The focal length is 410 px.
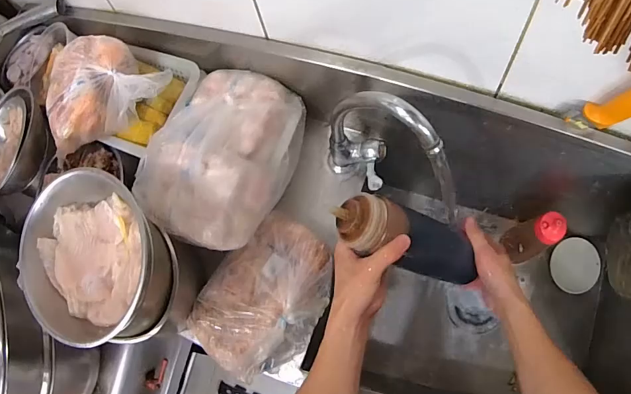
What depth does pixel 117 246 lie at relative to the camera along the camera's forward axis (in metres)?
0.382

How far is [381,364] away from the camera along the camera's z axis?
690 mm

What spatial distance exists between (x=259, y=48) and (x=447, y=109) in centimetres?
26.3

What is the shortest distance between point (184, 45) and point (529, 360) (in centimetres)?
63.7

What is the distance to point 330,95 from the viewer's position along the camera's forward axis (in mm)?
565

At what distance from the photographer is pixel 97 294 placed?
0.367 meters

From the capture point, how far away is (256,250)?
0.522 metres

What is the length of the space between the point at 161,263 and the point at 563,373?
47.8 cm

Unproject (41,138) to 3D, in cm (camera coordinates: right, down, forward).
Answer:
(-44.8, -7.7, 54.8)

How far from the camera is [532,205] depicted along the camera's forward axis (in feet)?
2.166

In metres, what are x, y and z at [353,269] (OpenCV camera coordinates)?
(0.040, 0.079, 0.442)

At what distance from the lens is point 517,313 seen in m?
0.443

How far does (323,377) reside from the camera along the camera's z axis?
0.426m

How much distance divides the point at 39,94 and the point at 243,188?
0.489 m

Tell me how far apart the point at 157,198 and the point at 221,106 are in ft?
0.459

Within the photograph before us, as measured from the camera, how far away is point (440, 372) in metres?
0.673

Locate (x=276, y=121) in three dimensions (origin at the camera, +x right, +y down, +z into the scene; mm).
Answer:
(-53, -100, 537)

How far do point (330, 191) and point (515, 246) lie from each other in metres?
0.333
